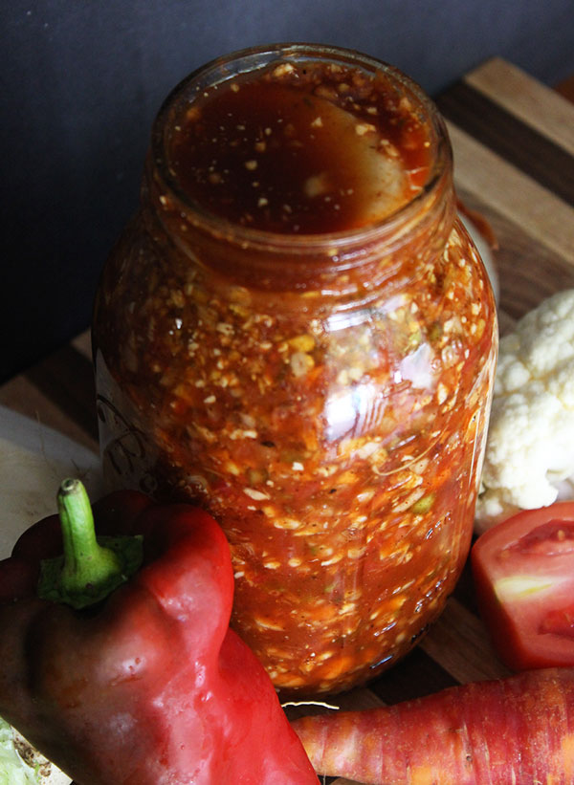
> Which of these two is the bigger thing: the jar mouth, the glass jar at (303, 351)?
The glass jar, at its longest.
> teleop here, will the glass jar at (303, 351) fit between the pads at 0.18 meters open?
yep
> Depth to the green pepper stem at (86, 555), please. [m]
The camera is 0.422 meters from the green pepper stem at (86, 555).
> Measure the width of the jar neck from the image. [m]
Looks like 0.080 meters.
